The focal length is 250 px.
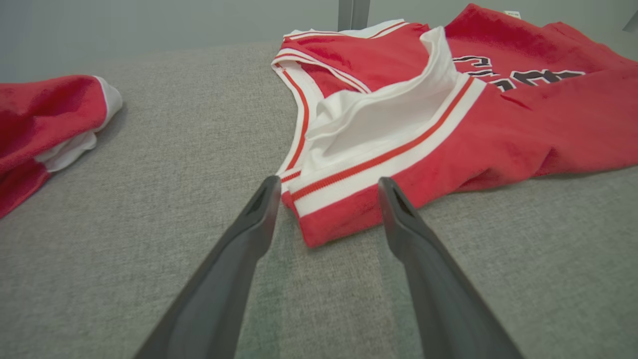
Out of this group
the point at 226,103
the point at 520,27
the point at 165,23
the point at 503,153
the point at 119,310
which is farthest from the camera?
the point at 165,23

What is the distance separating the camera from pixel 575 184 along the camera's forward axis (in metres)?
0.139

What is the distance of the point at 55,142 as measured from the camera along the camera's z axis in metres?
0.134

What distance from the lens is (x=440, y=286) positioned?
2.47 inches

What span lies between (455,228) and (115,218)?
176 mm

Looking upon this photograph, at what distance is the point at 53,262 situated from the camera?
11.0cm

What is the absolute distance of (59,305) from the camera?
9.8 cm

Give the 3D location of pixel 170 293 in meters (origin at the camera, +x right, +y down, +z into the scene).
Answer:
(-0.064, 0.052, 0.103)

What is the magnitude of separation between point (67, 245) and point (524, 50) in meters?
0.416

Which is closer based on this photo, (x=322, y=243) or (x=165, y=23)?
(x=322, y=243)

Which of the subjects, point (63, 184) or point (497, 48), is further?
point (497, 48)

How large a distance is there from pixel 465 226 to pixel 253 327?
0.110 m

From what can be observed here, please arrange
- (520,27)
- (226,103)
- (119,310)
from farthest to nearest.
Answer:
(520,27)
(226,103)
(119,310)

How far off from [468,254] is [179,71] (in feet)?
0.899

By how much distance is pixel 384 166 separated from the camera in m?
0.119

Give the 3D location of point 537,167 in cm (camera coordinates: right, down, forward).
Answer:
(12.3, -0.3, 13.3)

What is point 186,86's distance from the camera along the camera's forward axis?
0.684 ft

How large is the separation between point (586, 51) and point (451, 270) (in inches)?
13.14

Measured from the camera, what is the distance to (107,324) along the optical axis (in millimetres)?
95

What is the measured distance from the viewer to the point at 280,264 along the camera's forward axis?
0.111m

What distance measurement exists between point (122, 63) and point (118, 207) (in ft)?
0.724

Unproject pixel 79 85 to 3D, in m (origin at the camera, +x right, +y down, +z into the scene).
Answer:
(-0.159, -0.058, 0.153)

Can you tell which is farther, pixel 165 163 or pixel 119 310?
pixel 165 163
